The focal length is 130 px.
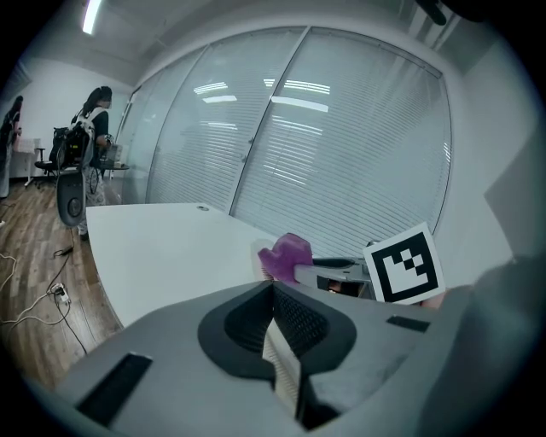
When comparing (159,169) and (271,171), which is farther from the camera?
(159,169)

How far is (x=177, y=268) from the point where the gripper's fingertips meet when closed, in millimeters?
258

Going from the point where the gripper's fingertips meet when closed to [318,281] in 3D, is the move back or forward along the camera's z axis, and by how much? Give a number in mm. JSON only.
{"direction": "forward", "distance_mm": 50}

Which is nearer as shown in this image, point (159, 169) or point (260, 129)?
point (260, 129)

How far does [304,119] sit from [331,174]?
12.80 inches

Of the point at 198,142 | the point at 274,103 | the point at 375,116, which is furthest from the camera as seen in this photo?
the point at 198,142

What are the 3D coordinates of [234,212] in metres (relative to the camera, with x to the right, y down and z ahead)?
(-0.225, -0.028, 0.730)

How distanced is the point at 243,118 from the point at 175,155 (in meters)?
0.650

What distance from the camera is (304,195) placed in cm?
61.4

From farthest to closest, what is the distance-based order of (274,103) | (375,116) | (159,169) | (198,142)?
(159,169)
(198,142)
(274,103)
(375,116)

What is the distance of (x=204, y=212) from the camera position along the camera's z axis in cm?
60.3

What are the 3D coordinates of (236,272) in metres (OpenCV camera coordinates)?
(-0.092, 0.142, 0.307)

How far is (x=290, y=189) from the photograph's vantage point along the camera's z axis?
2.067 feet

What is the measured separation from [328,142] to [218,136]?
0.649 meters

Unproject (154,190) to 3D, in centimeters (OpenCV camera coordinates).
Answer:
(-113.3, -25.2, 97.1)

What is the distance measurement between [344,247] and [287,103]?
32.21 inches

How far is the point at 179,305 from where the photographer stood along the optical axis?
0.064 m

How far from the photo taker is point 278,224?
0.669 meters

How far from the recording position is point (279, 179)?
64.1 cm

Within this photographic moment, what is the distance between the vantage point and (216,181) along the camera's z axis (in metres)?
0.737

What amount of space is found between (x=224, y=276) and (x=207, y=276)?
0.040 meters

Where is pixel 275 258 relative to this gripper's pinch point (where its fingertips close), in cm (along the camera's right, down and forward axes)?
(-0.3, 1.9, 11.1)

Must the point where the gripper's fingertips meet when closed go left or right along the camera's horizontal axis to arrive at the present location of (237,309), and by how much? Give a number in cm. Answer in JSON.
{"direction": "left", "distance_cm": 2.9}

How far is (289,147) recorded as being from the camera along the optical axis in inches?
23.78

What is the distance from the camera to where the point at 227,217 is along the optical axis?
26.82 inches

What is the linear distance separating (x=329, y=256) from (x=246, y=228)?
44.3 cm
